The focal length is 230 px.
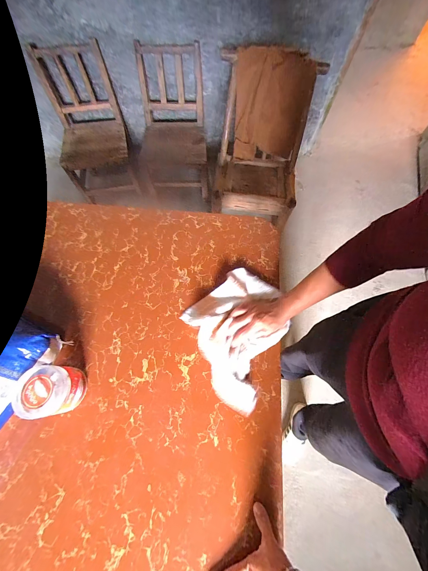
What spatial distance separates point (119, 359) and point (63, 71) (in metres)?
1.423

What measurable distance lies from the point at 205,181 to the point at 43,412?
3.928 feet

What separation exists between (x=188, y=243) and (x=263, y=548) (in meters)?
0.601

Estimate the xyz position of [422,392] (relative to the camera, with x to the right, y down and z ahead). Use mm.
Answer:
(175, 90, 190)

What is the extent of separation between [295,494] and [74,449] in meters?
0.906

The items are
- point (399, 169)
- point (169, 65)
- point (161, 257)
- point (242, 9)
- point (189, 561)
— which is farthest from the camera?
point (399, 169)

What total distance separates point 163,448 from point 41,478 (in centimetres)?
22.8

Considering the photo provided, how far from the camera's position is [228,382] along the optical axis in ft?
1.529

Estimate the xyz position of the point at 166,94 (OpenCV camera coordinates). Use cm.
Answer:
(-23.9, -96.6, 114.4)

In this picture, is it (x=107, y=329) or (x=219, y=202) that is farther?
(x=219, y=202)

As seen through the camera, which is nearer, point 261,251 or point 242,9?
point 261,251

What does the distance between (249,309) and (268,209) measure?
0.759 metres

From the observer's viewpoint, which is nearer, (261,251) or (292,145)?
(261,251)

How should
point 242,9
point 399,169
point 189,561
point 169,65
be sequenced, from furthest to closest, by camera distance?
point 399,169
point 169,65
point 242,9
point 189,561

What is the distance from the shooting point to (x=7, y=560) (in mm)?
383

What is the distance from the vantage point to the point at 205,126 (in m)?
1.273

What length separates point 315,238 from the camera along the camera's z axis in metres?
1.370

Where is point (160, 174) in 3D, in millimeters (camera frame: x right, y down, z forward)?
(-293, -607, 1243)

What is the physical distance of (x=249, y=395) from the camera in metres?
0.457

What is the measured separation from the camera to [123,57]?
3.448 ft

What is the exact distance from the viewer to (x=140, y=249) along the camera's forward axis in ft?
1.984

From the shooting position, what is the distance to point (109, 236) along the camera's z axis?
0.616 metres

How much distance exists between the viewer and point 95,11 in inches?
36.64
